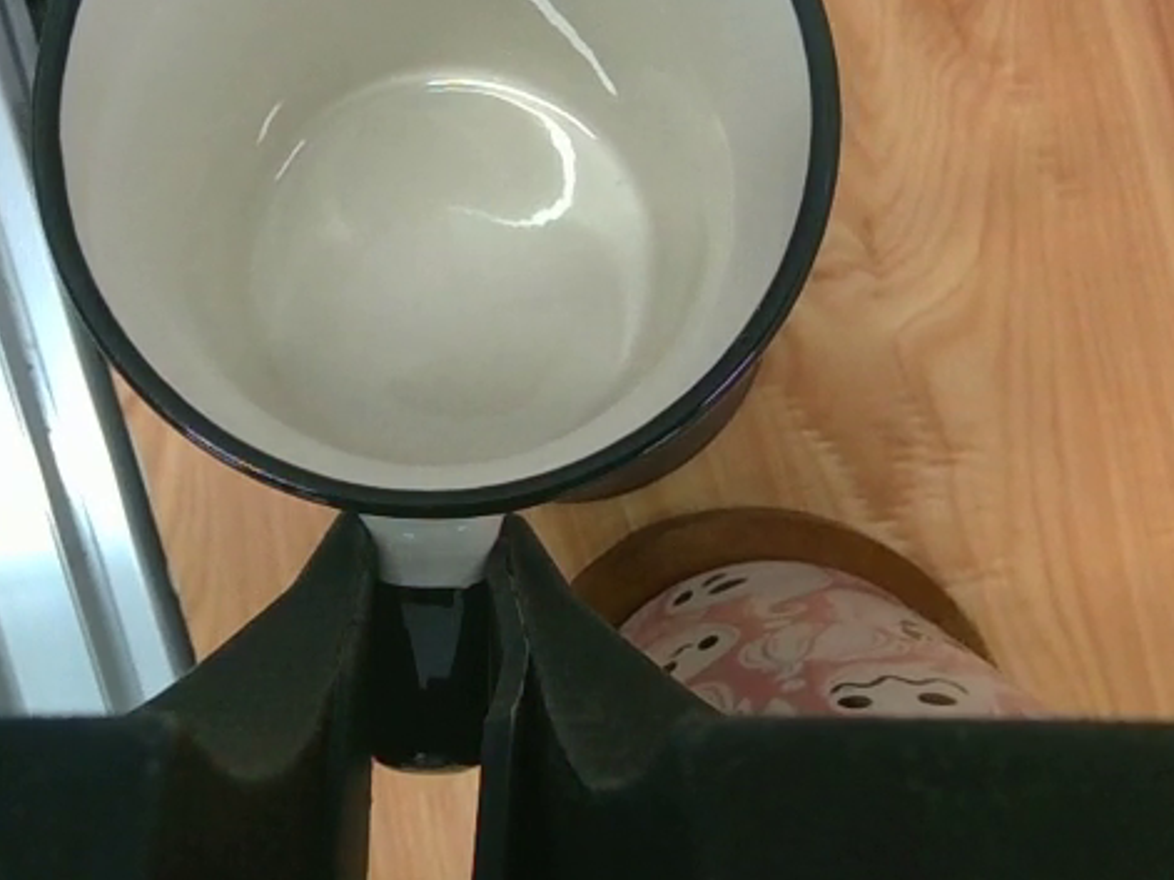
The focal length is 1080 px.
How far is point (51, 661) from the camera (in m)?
0.26
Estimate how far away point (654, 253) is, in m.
0.14
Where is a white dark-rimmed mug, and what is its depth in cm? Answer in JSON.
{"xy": [442, 103], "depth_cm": 14.6}
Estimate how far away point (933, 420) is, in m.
0.24
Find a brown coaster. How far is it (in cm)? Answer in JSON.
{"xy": [699, 542], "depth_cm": 24.1}
